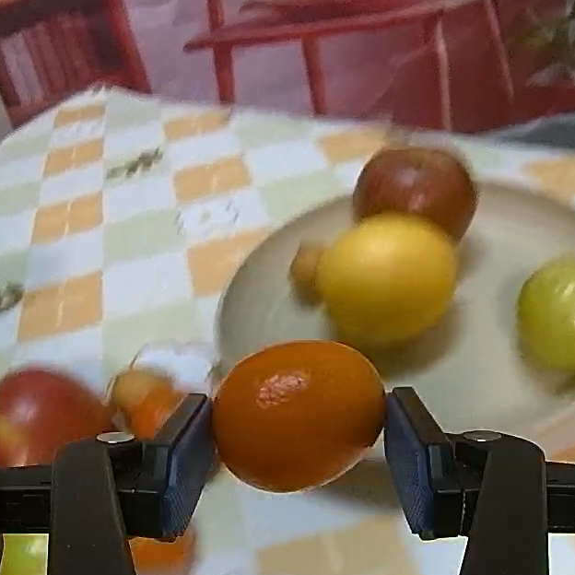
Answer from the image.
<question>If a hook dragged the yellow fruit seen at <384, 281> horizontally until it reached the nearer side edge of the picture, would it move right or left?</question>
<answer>right</answer>
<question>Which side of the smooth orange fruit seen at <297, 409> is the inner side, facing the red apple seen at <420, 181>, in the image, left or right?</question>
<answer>right</answer>
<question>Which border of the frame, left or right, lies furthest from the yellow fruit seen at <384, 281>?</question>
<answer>left</answer>
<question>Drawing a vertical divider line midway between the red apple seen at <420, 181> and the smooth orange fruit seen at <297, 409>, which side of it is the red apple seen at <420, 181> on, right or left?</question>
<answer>right</answer>
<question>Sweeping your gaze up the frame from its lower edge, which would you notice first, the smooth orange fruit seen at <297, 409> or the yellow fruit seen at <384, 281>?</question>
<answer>the smooth orange fruit</answer>
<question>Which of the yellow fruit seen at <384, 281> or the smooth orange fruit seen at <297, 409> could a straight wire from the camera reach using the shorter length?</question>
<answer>the smooth orange fruit</answer>
